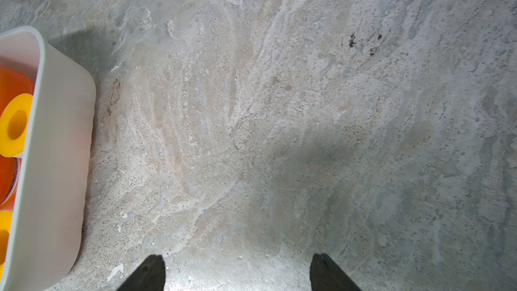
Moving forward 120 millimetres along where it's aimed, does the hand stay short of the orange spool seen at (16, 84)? Yes.
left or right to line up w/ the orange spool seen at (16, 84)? Left.
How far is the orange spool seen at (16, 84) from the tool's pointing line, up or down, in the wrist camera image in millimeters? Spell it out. Up by forty-one millimetres.
